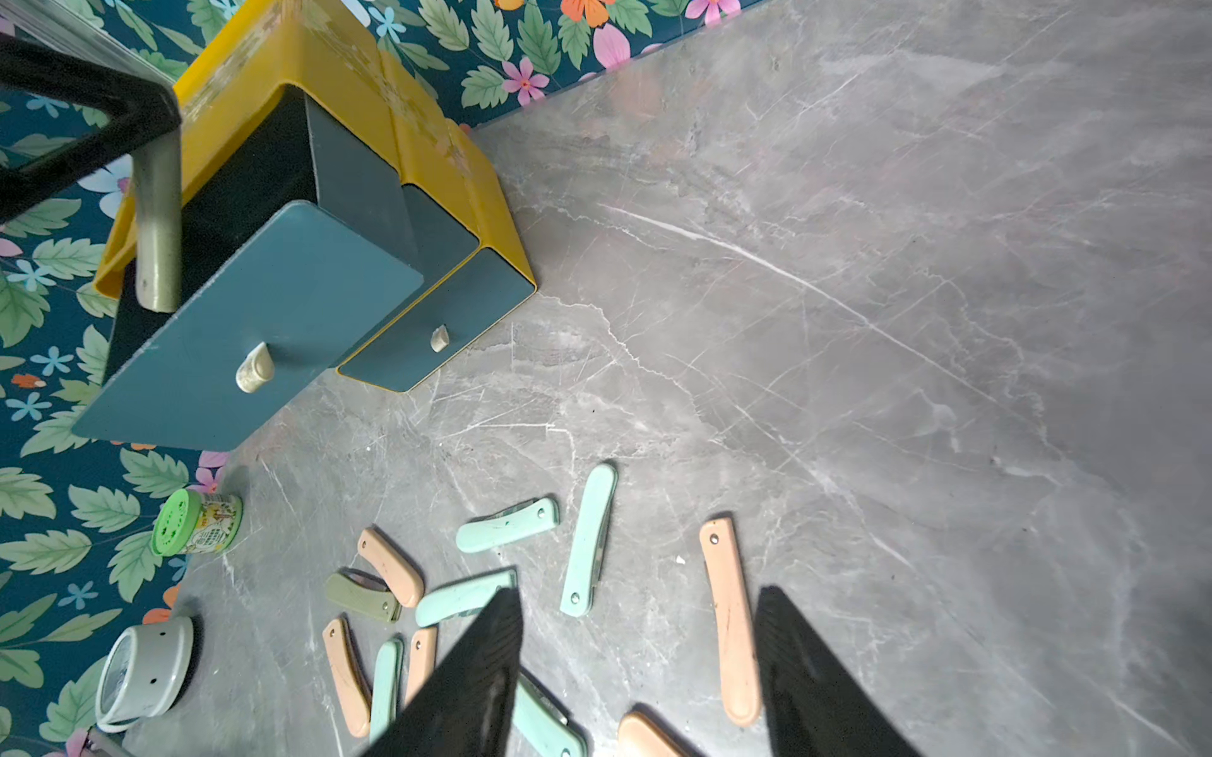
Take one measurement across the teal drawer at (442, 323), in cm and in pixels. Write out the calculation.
Actual size ≈ 17.8 cm
Opposite edges: (370, 383), (512, 266)
Size in the image = sqrt((512 - 370)^2 + (383 - 266)^2) = 184 px
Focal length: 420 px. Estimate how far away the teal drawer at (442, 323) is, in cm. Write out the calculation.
Depth = focal length * actual size / size in the image = 420 * 17.8 / 184 = 40.6 cm
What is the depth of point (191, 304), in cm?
19.8
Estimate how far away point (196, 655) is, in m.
0.47
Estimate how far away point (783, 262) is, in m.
0.32
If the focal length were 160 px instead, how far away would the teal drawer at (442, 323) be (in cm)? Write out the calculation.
Depth = focal length * actual size / size in the image = 160 * 17.8 / 184 = 15.5 cm
